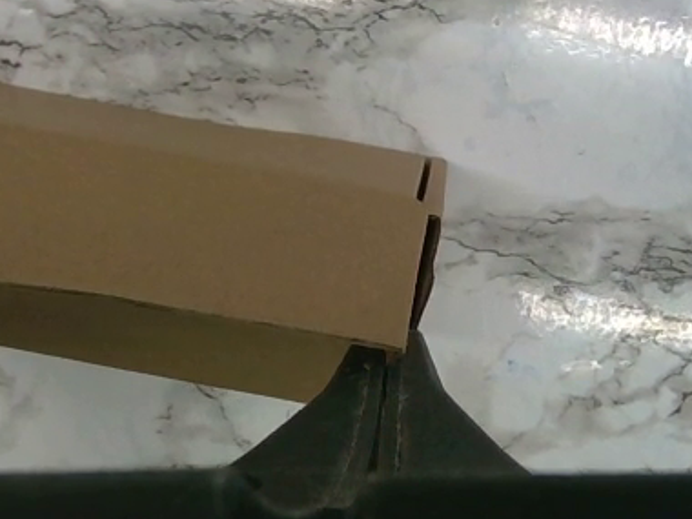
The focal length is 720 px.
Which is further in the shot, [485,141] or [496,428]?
[496,428]

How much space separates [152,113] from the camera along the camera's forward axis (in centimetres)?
25.0

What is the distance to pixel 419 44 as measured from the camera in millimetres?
235

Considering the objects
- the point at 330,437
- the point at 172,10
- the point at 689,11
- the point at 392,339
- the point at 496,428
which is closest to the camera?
the point at 330,437

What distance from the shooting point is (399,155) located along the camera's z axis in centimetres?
23.9

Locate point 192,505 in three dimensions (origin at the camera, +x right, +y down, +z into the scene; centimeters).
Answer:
(-0.7, 1.2, 3.6)

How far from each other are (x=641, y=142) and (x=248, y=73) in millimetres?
135

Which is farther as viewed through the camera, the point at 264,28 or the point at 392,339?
the point at 264,28

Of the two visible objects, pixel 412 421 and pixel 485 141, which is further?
pixel 485 141

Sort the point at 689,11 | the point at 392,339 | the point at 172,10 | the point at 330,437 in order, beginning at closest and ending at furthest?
the point at 330,437, the point at 392,339, the point at 689,11, the point at 172,10

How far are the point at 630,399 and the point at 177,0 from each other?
0.21 meters

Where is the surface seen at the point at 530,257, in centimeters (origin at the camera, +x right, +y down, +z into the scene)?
(6.6, -0.1, 24.8)

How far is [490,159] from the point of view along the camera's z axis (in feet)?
0.79

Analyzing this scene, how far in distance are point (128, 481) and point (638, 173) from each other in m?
0.23

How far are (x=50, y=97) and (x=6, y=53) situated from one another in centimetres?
2.5

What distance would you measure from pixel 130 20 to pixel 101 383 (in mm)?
135

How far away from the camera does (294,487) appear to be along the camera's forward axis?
73 mm

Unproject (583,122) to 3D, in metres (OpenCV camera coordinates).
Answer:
(0.080, -0.046, 0.234)

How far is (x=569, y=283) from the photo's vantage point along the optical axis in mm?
249

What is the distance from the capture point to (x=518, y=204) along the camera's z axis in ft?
0.80

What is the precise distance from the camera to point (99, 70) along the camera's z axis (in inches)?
9.97

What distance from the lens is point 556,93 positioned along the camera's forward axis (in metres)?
0.23

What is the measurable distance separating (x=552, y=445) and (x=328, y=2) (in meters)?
0.18
